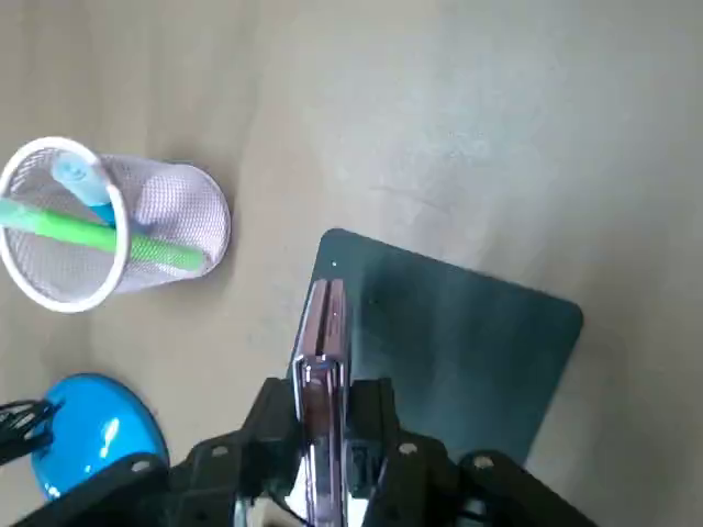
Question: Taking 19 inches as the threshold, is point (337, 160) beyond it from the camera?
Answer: no

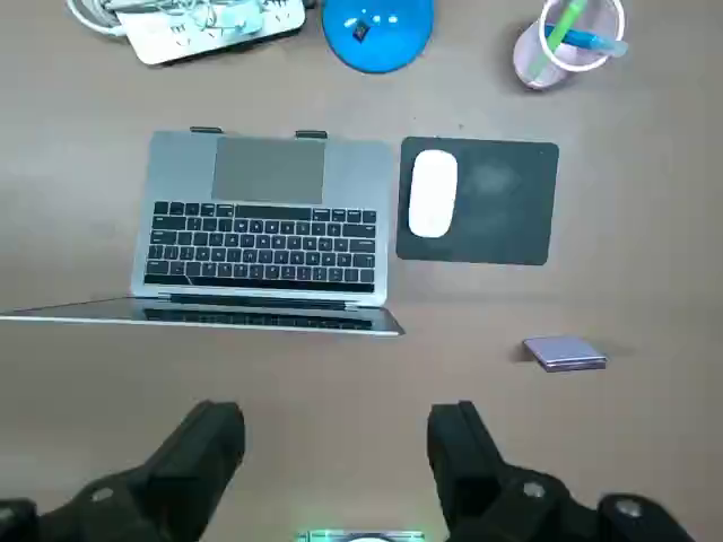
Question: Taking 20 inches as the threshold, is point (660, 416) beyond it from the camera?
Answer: yes

